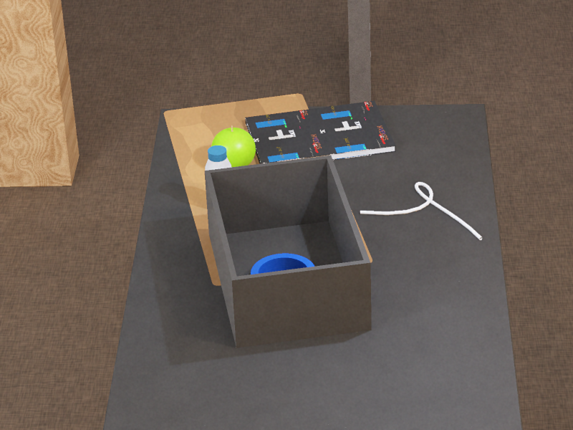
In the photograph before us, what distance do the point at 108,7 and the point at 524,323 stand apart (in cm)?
187.8

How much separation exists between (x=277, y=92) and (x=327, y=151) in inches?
68.87

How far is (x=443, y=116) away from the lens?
315.2 centimetres

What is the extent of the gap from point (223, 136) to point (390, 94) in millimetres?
1801

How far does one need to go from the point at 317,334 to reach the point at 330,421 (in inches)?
7.49

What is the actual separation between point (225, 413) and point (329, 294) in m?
0.238

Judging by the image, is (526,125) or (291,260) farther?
(526,125)

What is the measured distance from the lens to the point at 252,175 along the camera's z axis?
9.233ft

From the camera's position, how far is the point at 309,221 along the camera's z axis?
9.445ft

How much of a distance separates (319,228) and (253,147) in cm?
21.9

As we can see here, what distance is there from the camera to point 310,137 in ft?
10.118

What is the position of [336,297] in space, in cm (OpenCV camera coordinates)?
(7.3, 11.9, 260.3)

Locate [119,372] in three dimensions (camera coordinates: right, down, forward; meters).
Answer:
(-0.239, 0.224, 2.585)

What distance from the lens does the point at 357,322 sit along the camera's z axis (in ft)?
8.643

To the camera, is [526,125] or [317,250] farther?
[526,125]

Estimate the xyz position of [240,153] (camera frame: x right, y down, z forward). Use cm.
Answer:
(-7.6, -10.1, 298.7)

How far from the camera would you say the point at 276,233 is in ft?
9.381

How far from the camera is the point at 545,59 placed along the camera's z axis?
487.4cm

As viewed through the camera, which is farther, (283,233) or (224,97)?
(224,97)

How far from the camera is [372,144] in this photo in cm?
305.9

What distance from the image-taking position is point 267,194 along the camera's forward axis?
2.837 metres
